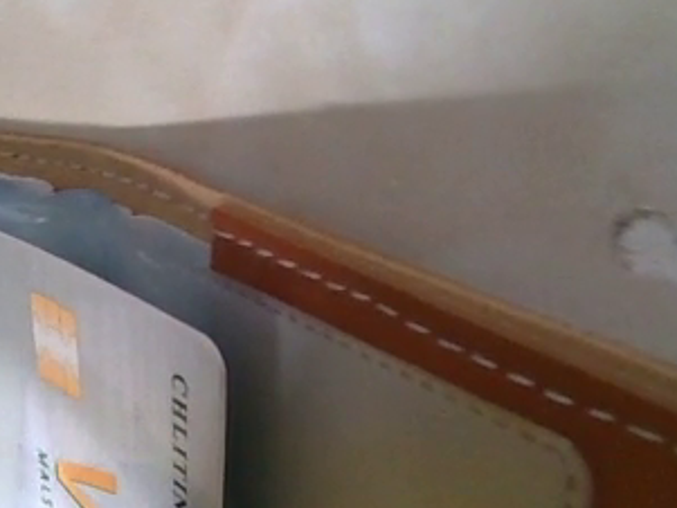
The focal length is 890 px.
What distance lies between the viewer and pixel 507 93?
84 mm

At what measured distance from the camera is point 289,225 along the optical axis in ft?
0.32

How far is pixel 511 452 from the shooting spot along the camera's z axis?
8.4 centimetres

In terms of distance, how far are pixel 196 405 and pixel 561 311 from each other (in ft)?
0.12

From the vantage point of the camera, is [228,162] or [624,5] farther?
[228,162]

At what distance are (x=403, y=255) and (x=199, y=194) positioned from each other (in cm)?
2.4

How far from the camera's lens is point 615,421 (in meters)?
0.08

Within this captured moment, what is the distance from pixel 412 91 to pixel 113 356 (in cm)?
4.1

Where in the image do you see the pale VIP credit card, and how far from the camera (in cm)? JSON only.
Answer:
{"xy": [124, 419], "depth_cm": 9.3}

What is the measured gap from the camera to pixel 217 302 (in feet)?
0.30

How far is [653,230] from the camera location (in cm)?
8.3

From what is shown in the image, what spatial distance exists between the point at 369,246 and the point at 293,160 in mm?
12

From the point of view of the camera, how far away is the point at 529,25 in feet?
0.27

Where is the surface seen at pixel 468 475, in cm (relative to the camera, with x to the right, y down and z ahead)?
(1.2, 2.1, 8.6)

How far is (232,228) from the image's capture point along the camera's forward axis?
0.09m

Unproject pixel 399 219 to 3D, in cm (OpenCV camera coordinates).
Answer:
(0.6, -0.4, 9.3)
